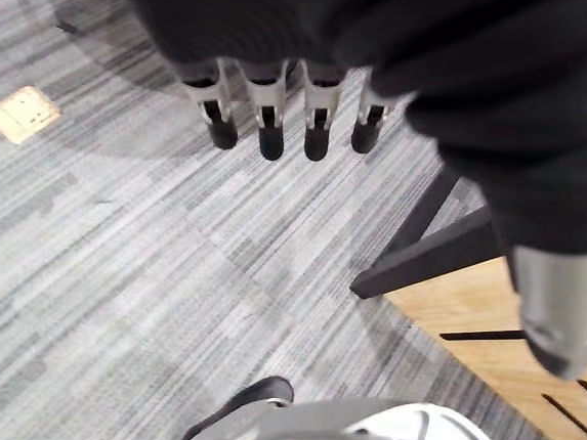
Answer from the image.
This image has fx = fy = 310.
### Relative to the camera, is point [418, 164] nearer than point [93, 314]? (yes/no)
no

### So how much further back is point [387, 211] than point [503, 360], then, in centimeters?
20.0

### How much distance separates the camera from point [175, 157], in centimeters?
64.1

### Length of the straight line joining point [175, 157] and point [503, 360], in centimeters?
68.4

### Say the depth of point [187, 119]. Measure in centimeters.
67.7

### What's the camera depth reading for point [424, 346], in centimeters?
57.1

